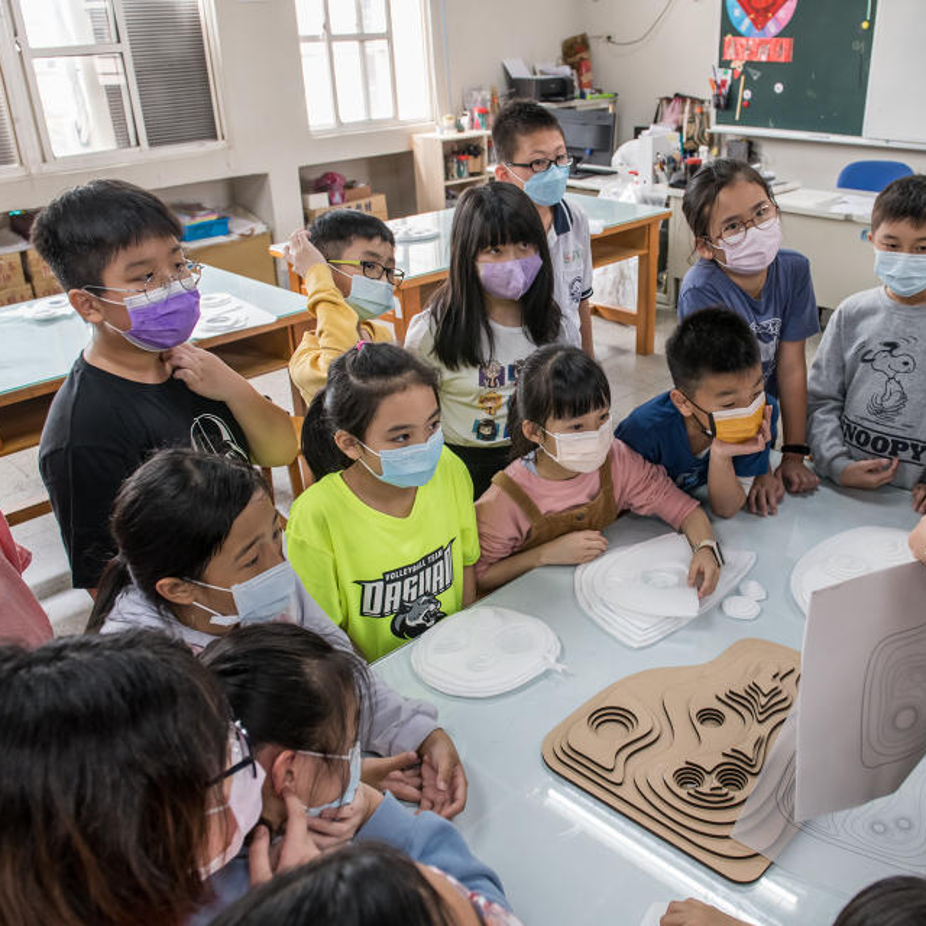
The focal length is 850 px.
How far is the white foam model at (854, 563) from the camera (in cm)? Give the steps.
Edge pixels: (790, 588), (908, 532)
Physical size ≈ 24.6 cm
Size in pixels = √((908 - 790)² + (588 - 532)²) = 131 px
Depth = focal length × physical size / size in pixels = 850 × 24.6 / 131 = 159.6 cm
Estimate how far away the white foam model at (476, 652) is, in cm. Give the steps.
Edge pixels: (420, 680), (548, 625)
Physical size ≈ 22.0 cm
Size in pixels = √((548 - 420)² + (680 - 625)²) = 139 px
Depth = focal length × physical size / size in pixels = 850 × 22.0 / 139 = 134.5 cm
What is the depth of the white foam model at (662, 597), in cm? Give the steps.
Edge pixels: (604, 629), (754, 552)
Physical size ≈ 29.9 cm
Size in pixels = √((754 - 604)² + (629 - 552)²) = 169 px
Depth = focal length × physical size / size in pixels = 850 × 29.9 / 169 = 150.4 cm
